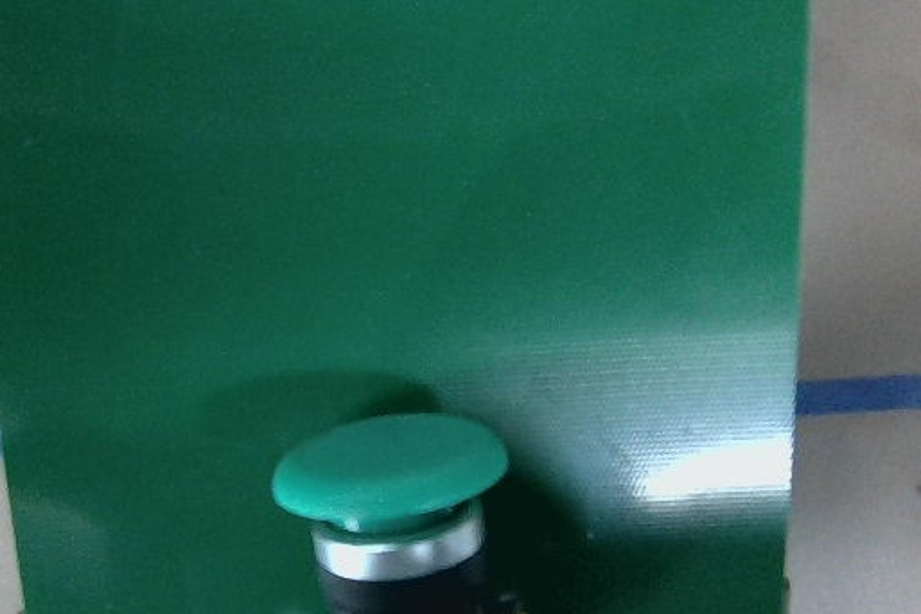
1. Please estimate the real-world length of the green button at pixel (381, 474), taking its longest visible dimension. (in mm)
40 millimetres
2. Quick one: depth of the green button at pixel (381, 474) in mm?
140 millimetres
